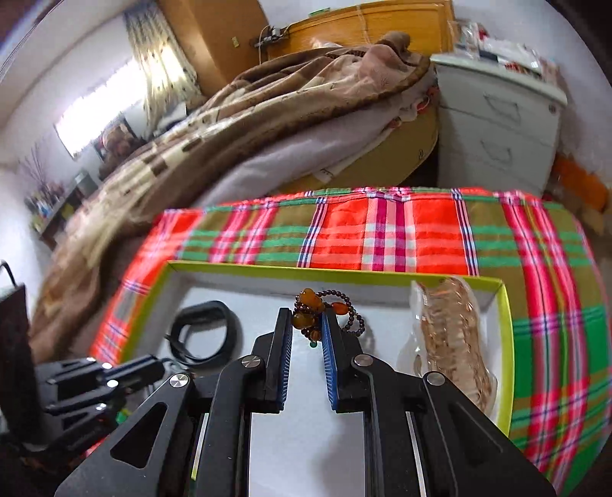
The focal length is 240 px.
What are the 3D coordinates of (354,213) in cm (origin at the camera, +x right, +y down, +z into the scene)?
(4.5, -3.9, 20.6)

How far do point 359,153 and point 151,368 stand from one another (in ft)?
1.772

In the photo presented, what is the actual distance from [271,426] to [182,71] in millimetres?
2659

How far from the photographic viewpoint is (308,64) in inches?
28.18

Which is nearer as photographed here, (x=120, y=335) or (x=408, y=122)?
(x=120, y=335)

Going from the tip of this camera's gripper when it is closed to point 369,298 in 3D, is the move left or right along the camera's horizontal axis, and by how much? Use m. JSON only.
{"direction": "right", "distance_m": 0.042}

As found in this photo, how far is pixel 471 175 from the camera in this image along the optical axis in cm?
57.8

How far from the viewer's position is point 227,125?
1.402 feet

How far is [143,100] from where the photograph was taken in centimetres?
145.6

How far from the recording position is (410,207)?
0.627 ft

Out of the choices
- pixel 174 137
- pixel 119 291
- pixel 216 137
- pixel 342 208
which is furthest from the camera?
pixel 174 137

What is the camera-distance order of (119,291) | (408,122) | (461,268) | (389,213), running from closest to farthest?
(461,268), (389,213), (119,291), (408,122)

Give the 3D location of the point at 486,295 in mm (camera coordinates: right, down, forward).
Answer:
(111, 23, 111)

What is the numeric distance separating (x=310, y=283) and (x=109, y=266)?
0.454 meters

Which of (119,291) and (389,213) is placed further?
(119,291)

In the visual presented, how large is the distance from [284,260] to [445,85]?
2.227 feet

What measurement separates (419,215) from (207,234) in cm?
22.4

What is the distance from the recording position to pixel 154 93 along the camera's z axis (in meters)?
1.509

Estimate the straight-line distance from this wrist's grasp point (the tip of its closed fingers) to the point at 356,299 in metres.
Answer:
0.043

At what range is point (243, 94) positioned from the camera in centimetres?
90.1

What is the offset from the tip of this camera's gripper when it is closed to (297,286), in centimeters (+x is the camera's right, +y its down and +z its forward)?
(-0.6, -1.6, 3.5)

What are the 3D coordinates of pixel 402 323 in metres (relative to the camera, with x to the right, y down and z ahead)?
(0.064, 0.043, 0.139)

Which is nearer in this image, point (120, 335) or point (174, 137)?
point (120, 335)

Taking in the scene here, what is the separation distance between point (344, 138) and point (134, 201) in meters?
0.543

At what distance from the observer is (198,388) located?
0.065 m

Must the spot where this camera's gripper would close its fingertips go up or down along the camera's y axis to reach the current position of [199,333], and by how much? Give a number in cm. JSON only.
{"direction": "down", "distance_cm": 2.9}

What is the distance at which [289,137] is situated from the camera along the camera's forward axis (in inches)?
16.34
